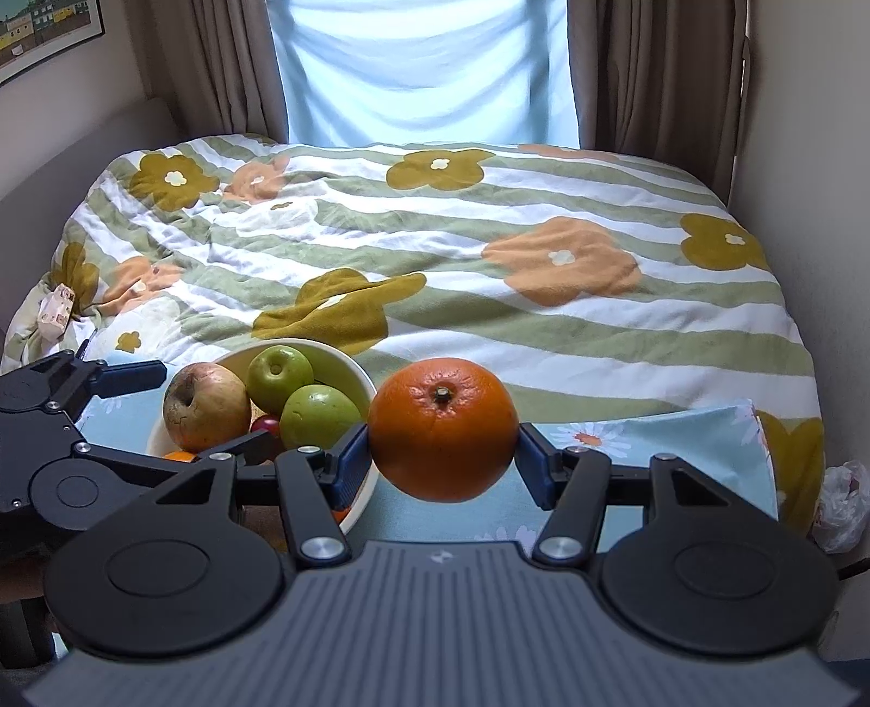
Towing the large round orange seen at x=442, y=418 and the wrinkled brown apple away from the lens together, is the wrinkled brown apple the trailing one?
no
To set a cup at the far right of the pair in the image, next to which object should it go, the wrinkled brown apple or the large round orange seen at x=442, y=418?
the large round orange
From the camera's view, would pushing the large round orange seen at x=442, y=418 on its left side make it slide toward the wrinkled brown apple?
no
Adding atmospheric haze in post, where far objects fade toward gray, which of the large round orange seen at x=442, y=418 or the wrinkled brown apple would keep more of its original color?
the large round orange
